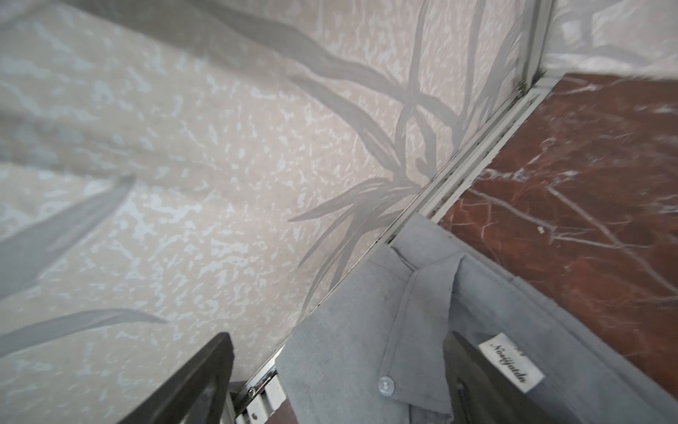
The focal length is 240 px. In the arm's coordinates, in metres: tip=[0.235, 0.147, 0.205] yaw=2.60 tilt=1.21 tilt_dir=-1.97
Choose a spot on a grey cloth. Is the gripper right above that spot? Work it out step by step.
Grey cloth: at (375, 331)
Going straight down, the gripper lands at: (392, 389)
Error right in the image ≈ -0.010 m
Error up in the image ≈ 0.042 m
Image right, in the arm's axes = (cos(yaw), sin(yaw)) = (cos(2.60), sin(2.60)) = (-0.857, 0.516)
Image up, in the arm's axes = (-sin(yaw), cos(yaw)) = (-0.516, -0.857)
Move = error right * image right + error up * image up = -0.010 * (-0.857, 0.516) + 0.042 * (-0.516, -0.857) = (-0.013, -0.041) m
New position = tip + move = (0.235, 0.147) + (-0.013, -0.041) = (0.222, 0.106) m
Length of the move = sqrt((-0.013)^2 + (-0.041)^2) = 0.043 m
Lined up (within 0.02 m)? 0.043 >= 0.02, so no
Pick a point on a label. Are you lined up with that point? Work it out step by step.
Label: at (500, 351)
Going straight down, the gripper lands at: (392, 389)
Error right in the image ≈ 0.083 m
Error up in the image ≈ 0.019 m
Image right, in the arm's axes = (cos(yaw), sin(yaw)) = (cos(2.60), sin(2.60)) = (-0.857, 0.516)
Image up, in the arm's axes = (-sin(yaw), cos(yaw)) = (-0.516, -0.857)
Move = error right * image right + error up * image up = 0.083 * (-0.857, 0.516) + 0.019 * (-0.516, -0.857) = (-0.081, 0.027) m
New position = tip + move = (0.235, 0.147) + (-0.081, 0.027) = (0.154, 0.174) m
Length of the move = sqrt((-0.081)^2 + 0.027^2) = 0.085 m
Lined up (within 0.02 m)? 0.085 >= 0.02, so no
